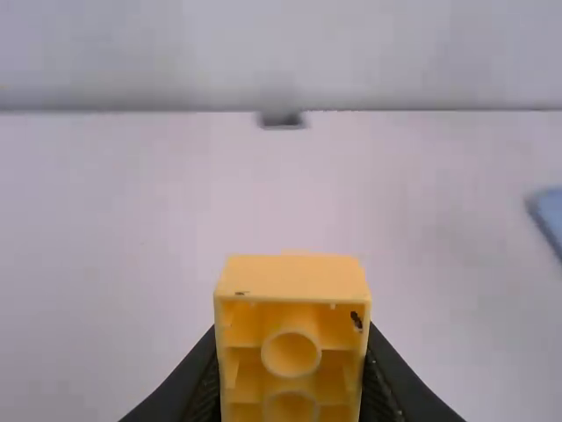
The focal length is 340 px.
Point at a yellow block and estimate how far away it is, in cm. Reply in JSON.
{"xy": [291, 274], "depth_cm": 7.5}
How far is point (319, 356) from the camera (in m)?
0.073
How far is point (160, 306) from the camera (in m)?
0.285
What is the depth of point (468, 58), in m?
0.444
